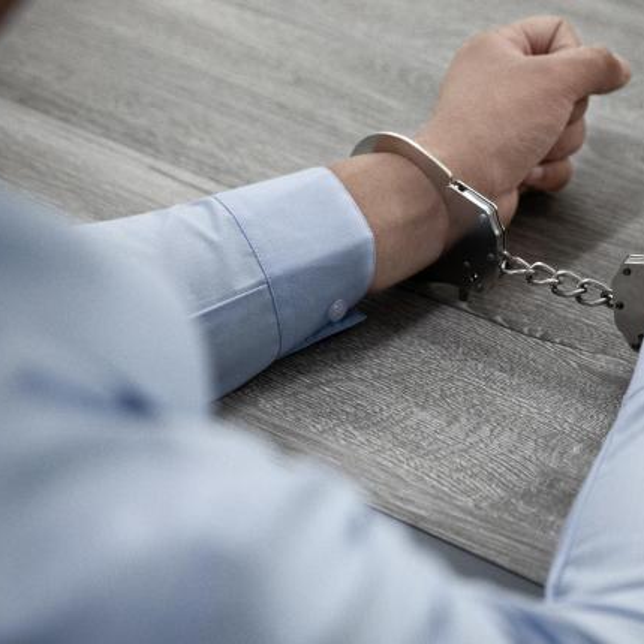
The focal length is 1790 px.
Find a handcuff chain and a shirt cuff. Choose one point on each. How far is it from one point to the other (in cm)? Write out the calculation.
Handcuff chain: at (559, 282), depth ≈ 86.5 cm
Shirt cuff: at (306, 252), depth ≈ 81.1 cm
Difference across the image ≈ 11.8 cm
Depth difference = 86.5 − 81.1 = 5.4 cm
Straight-line distance = √(difference across the image² + depth difference²) = √(11.8² + 5.4²) = 13.0 cm
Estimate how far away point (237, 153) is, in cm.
95.7
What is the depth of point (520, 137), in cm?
89.1
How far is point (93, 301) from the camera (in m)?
0.563
